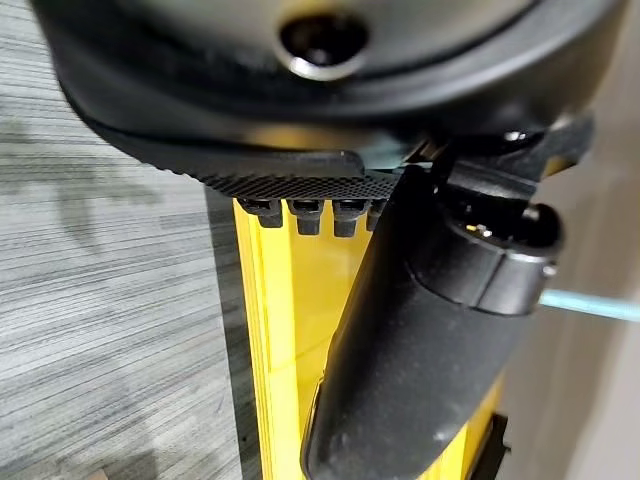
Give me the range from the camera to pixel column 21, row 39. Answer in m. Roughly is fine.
Around 0.43 meters
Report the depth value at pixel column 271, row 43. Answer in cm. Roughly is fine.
Around 4 centimeters
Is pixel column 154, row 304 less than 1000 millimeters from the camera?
Yes
